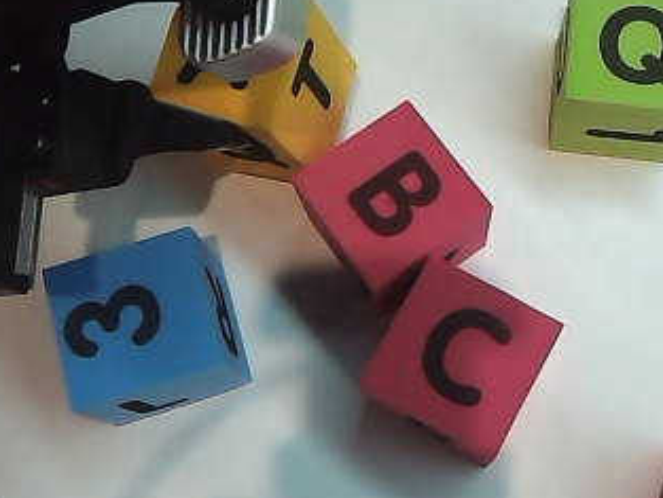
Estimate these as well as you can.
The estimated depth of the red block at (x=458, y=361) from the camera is 31.3 centimeters.
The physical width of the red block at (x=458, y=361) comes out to 5.0 centimeters.
